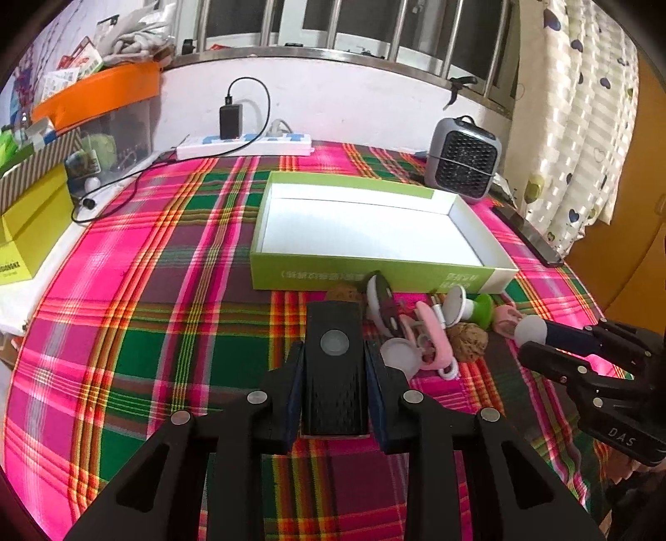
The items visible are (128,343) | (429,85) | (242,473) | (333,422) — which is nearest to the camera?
(242,473)

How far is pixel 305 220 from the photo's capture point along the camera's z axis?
0.261 metres

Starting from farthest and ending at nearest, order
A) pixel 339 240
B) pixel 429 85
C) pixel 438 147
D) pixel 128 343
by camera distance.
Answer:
pixel 429 85
pixel 438 147
pixel 339 240
pixel 128 343

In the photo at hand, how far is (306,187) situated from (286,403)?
0.830 ft

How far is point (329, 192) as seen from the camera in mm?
288

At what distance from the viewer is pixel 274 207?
0.271 metres

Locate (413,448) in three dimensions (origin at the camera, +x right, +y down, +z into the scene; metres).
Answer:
(0.024, 0.049, 0.061)

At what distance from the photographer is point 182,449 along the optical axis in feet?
0.165

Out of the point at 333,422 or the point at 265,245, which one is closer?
the point at 333,422

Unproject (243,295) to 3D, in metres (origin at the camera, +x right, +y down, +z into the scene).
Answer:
(-0.066, 0.010, 0.183)

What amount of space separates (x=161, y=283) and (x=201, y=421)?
15.7cm

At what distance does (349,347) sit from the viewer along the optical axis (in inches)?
4.39

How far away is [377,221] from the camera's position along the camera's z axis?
281mm

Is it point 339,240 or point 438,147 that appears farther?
point 438,147

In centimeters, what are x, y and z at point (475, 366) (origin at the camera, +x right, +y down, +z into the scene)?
(10.8, 6.4, 16.6)

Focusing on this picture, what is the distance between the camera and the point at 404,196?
11.74 inches

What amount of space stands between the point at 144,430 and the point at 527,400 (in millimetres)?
270

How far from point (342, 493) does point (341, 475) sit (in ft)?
0.036

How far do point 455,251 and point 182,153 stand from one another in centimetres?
47.3

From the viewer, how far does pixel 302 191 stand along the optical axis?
283 millimetres

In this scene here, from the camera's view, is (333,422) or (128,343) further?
(128,343)

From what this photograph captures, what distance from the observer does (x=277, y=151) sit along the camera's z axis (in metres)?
0.407

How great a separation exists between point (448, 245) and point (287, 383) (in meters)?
0.251
